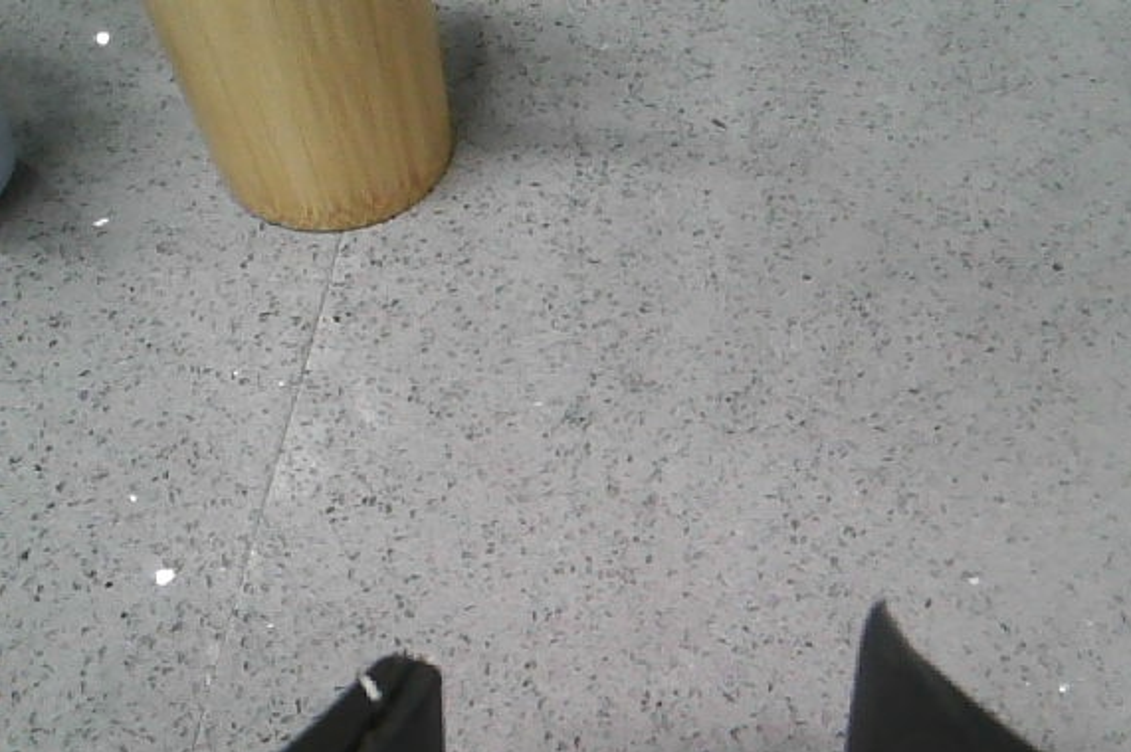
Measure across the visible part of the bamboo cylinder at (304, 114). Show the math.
Actual span ≈ 7.6 cm
Edge pixels: (195, 114), (446, 114)
Apparent span = 446 - 195 = 251 px
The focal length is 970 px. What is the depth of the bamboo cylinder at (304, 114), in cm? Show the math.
Depth = focal length · actual span / apparent span = 970 · 7.6 / 251 = 29.4 cm
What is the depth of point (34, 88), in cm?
35.6
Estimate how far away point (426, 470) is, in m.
0.283
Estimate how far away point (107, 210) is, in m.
0.328
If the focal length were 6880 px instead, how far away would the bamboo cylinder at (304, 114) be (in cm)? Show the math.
Depth = focal length · actual span / apparent span = 6880 · 7.6 / 251 = 208.3 cm
